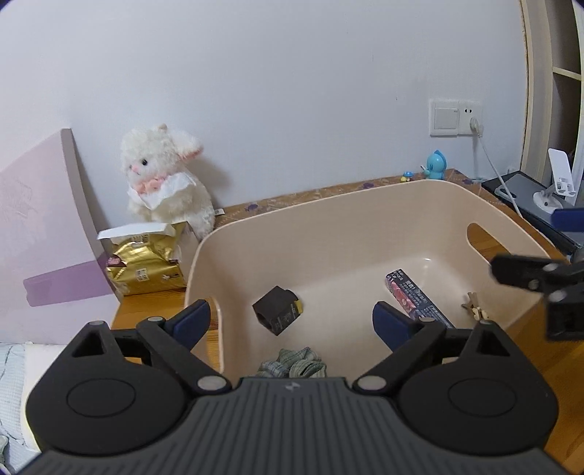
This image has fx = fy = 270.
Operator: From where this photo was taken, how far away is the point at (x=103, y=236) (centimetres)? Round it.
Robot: Somewhere near 34 centimetres.
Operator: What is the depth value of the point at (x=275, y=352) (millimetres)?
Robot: About 276 millimetres.
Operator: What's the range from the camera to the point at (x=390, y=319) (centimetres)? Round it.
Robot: Looks like 12 centimetres.
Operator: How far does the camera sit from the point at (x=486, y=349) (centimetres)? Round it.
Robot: Its depth is about 7 centimetres.
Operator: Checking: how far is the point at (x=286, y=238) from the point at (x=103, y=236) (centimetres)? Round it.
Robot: Best guess: 28 centimetres.
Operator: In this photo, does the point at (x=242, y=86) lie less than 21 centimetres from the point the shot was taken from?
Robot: No.
